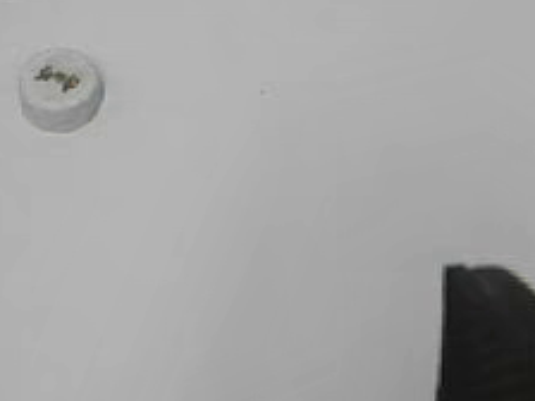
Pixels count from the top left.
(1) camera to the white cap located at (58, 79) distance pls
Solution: 41.5 cm
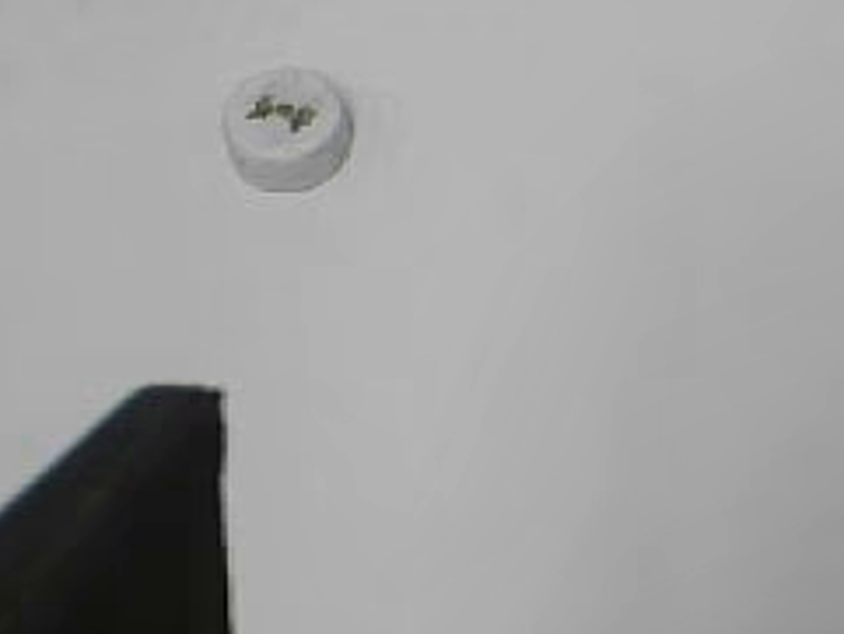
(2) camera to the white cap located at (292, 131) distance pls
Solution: 40.7 cm
